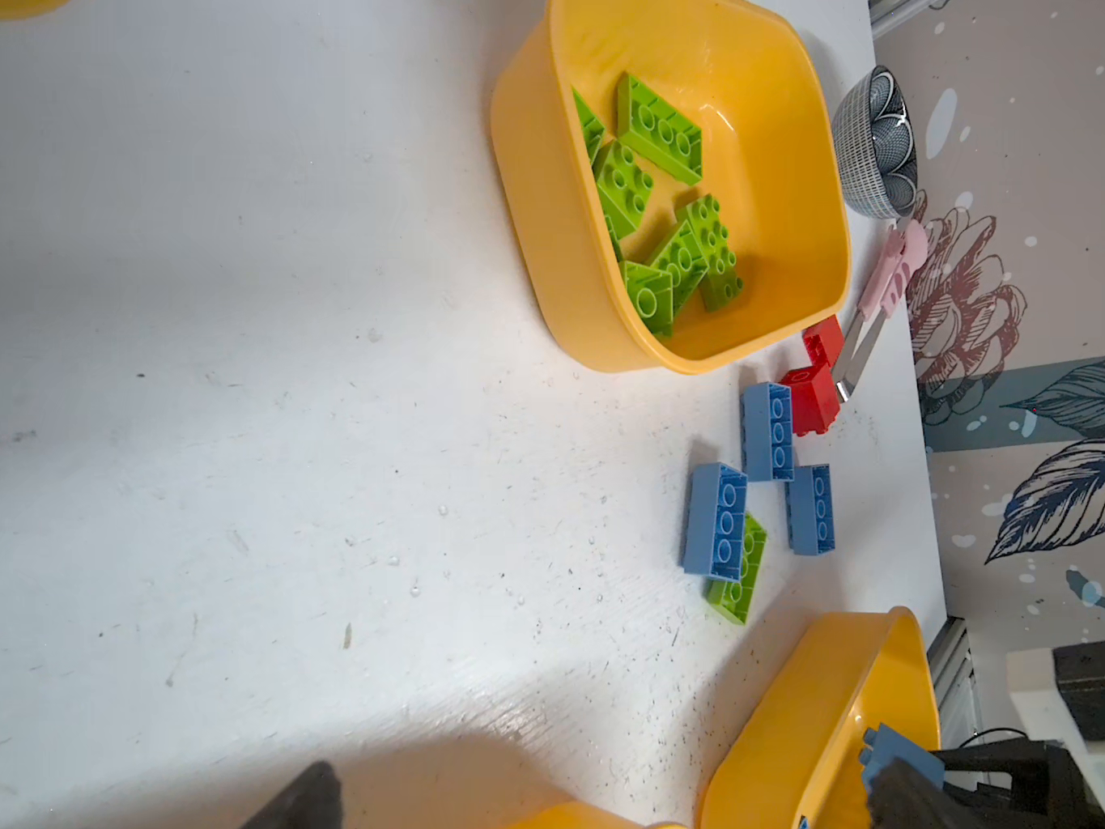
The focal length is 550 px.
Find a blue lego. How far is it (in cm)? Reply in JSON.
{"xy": [714, 534], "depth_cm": 33.1}
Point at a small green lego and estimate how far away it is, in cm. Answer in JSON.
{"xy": [622, 180], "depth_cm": 27.7}
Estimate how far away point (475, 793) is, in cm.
23.2
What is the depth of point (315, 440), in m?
0.196
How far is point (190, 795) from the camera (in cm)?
16.7
